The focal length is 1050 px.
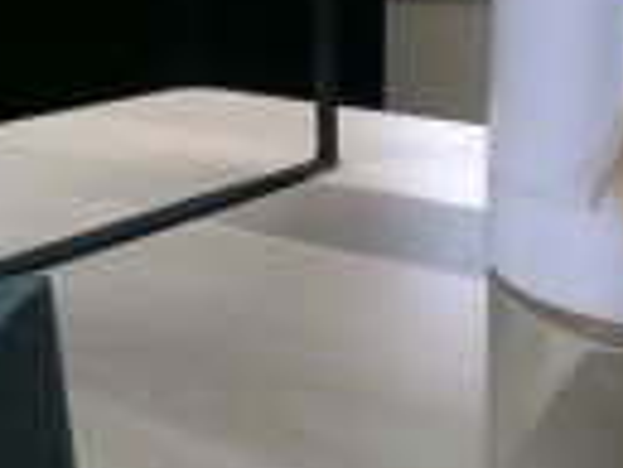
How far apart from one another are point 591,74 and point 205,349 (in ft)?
0.83

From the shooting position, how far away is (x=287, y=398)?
13.75 inches

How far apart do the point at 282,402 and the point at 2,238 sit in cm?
22.9

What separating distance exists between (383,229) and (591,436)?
1.113ft

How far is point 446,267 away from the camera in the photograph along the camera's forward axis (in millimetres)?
463

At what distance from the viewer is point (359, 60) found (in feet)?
5.17

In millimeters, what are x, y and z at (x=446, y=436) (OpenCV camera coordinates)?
(42, 62, 320)

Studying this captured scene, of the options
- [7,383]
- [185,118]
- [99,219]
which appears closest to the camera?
[7,383]

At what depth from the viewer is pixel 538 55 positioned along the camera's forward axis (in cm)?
16.4

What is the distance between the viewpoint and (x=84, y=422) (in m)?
0.34

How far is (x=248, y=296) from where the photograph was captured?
43.8 centimetres

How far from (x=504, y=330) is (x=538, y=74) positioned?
0.05 m

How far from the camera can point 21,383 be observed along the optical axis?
85 millimetres

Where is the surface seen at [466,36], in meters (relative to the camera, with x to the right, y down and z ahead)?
(0.294, -0.372, 1.957)

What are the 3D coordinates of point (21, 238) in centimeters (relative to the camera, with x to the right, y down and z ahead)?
(-13.4, 0.2, 52.3)

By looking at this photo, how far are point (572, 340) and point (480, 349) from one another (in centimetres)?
20.9

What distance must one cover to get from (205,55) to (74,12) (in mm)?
185

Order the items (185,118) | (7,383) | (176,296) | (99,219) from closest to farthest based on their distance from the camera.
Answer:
(7,383)
(176,296)
(99,219)
(185,118)

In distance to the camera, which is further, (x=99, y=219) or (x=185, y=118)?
(x=185, y=118)

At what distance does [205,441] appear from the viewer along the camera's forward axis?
0.33 meters

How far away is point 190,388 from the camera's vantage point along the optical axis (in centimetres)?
36.1

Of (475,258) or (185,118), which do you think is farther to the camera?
(185,118)

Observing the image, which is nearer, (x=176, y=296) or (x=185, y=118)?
(x=176, y=296)
